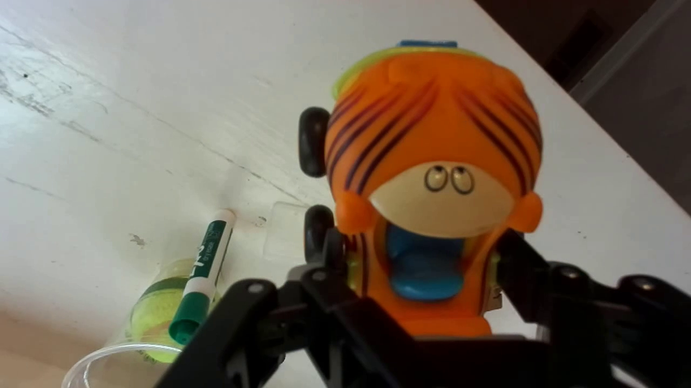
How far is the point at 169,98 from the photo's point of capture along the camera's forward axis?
26.0 centimetres

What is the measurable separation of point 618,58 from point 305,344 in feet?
4.572

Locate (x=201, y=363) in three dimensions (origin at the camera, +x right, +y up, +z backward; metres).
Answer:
(-0.032, -0.036, -0.086)

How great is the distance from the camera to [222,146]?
0.915ft

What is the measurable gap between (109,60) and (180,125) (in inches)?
2.16

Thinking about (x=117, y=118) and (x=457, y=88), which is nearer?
(x=457, y=88)

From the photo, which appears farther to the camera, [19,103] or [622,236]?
[622,236]

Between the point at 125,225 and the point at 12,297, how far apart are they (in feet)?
0.407

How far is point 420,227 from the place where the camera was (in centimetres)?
12.4

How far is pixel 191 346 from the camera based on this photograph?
0.091 m

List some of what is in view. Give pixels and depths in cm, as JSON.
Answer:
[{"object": "car", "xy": [438, 129], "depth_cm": 12.2}]

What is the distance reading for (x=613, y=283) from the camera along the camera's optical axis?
382 mm

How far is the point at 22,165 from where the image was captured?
0.890ft

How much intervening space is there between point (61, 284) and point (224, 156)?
0.593 ft

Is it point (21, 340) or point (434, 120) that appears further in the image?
point (21, 340)

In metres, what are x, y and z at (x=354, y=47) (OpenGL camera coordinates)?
(0.004, 0.097, -0.256)

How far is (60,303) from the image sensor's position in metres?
0.332

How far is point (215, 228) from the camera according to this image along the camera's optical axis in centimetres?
28.0
